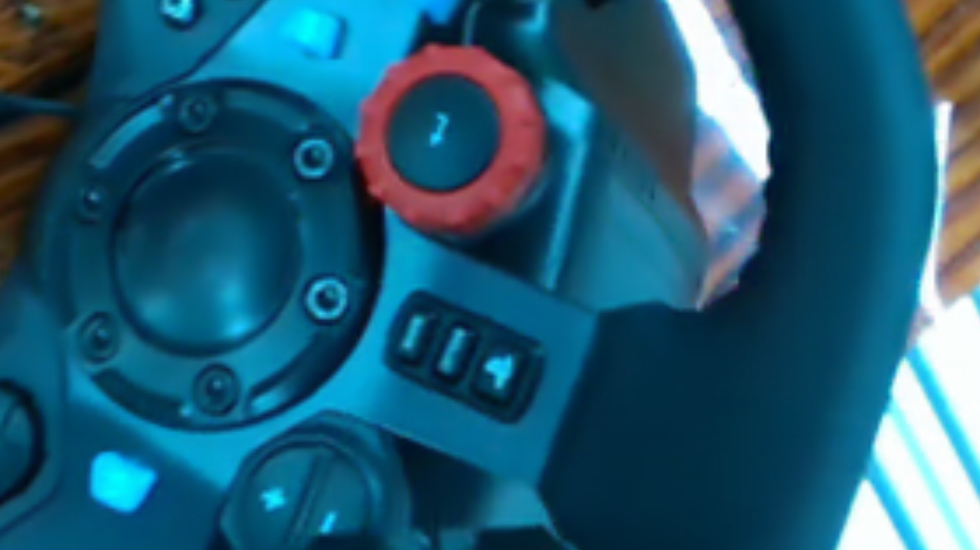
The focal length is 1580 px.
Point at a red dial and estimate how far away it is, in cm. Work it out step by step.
Pixel: (449, 113)
Edges: (378, 84), (527, 196)
Size in pixels = √((527 − 378)² + (196 − 84)²) = 186 px
True size ≈ 3.5 cm
Depth = focal length × true size ÷ size in pixels = 1580 × 3.5 ÷ 186 = 29.7 cm
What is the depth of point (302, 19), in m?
0.315
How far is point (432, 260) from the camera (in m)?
0.301
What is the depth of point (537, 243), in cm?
33.7
